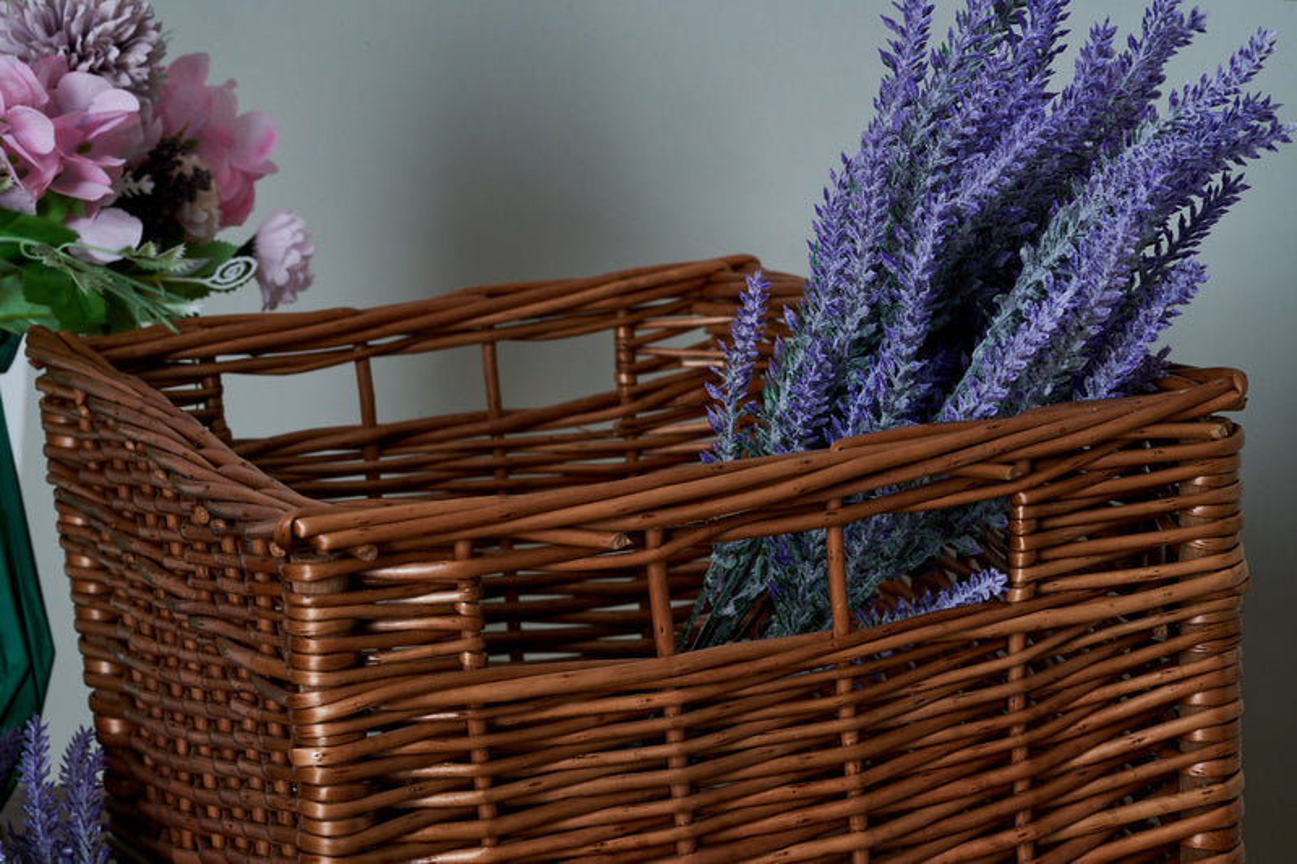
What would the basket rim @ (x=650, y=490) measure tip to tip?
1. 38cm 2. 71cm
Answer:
1
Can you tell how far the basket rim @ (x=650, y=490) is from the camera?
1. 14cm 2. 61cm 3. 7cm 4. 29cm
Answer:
2
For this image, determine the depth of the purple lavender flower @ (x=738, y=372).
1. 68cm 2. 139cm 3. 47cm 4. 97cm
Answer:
1
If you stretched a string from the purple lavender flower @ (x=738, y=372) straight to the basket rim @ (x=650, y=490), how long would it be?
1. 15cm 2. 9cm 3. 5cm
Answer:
2
